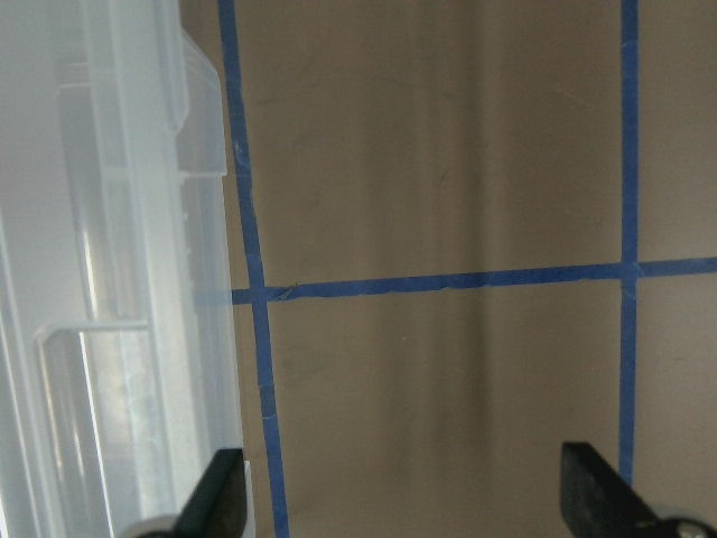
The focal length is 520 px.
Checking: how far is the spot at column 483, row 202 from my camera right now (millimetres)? 325 mm
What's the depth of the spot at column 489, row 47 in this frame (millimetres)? 310 mm
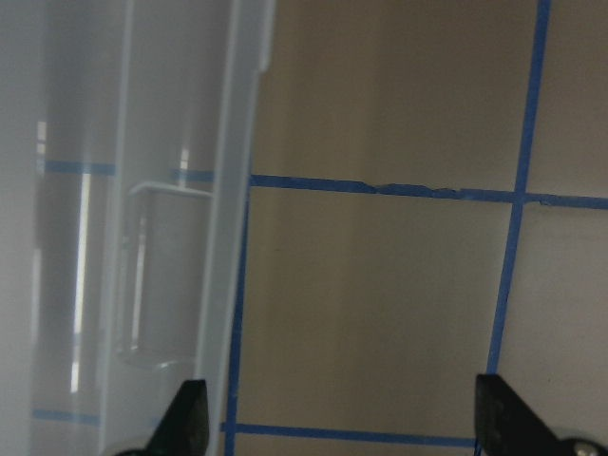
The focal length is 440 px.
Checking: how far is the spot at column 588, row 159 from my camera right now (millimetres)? 340 mm
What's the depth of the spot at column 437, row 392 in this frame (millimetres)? 376 mm
